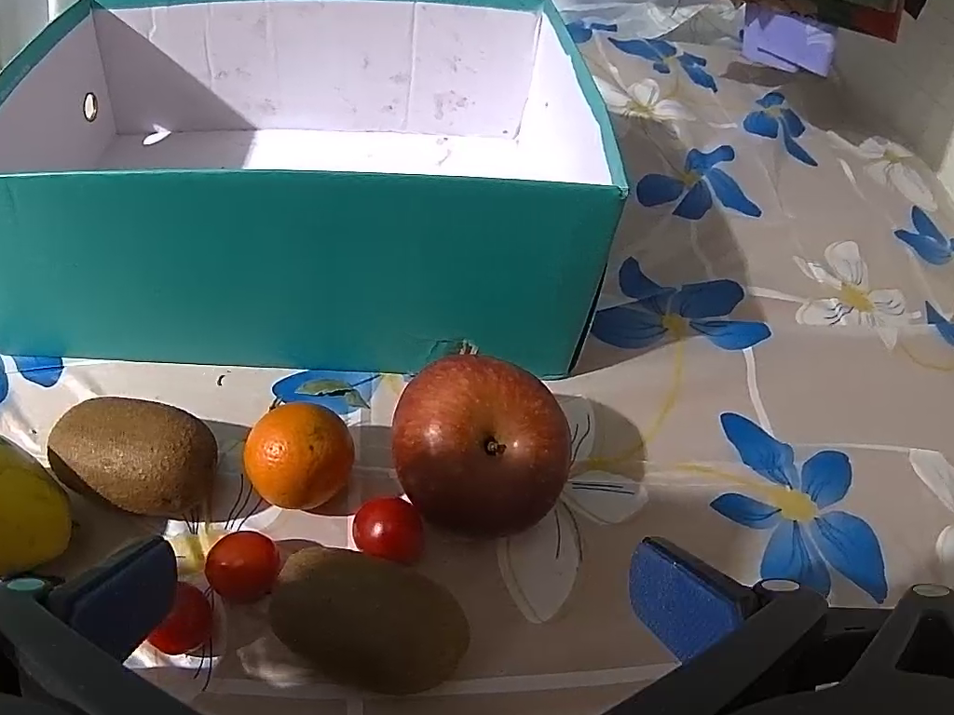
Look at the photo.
[request] Suppose the teal cardboard box at (378, 176) gets the label 'smaller item' and the red apple gets 'larger item'. Is that labeling mistaken?
[reply] Yes.
[request] Would someone be mistaken to describe the teal cardboard box at (378, 176) as bigger than the red apple?
[reply] No.
